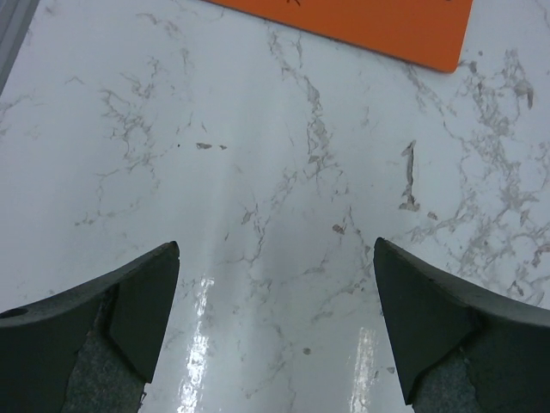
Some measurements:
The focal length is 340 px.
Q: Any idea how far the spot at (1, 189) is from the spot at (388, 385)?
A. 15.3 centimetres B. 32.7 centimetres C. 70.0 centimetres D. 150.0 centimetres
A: B
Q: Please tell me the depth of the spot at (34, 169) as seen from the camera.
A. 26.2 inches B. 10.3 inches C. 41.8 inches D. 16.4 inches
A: B
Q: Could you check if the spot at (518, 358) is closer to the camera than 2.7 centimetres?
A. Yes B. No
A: B
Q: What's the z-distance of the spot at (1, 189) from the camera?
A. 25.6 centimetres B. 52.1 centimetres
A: A
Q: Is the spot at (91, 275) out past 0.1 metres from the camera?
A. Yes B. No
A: A
